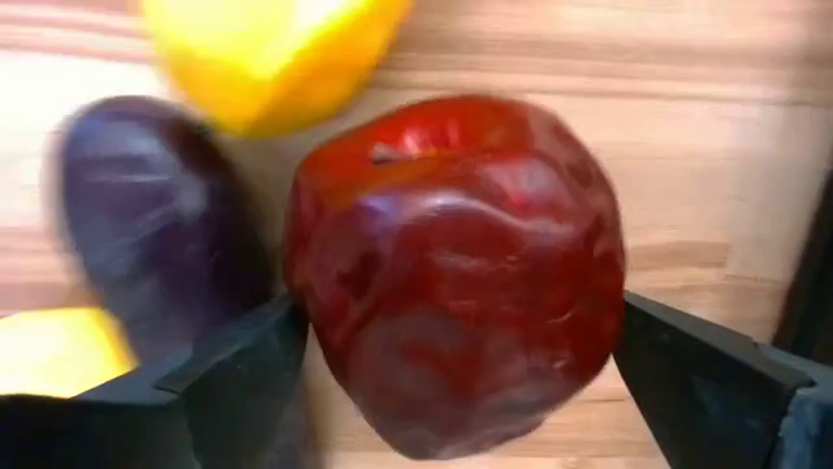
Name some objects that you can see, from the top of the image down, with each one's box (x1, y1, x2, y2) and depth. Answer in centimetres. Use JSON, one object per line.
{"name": "yellow fruit", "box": [143, 0, 411, 135], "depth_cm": 8.1}
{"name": "purple eggplant", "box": [57, 96, 276, 361], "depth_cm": 9.6}

